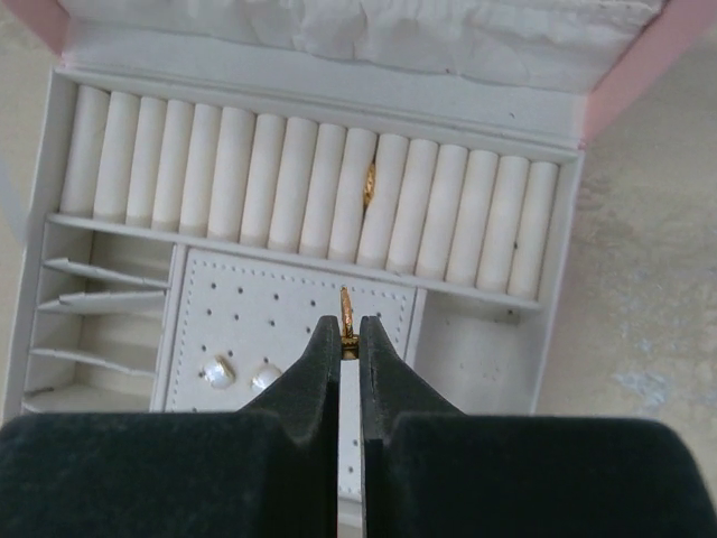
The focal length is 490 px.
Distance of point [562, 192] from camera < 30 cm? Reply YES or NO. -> YES
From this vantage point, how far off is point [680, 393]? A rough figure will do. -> Its depth is about 27 cm.
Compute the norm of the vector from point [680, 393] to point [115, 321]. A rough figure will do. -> The distance is about 31 cm.
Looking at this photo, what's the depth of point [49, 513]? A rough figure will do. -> It's roughly 3 cm from the lens.
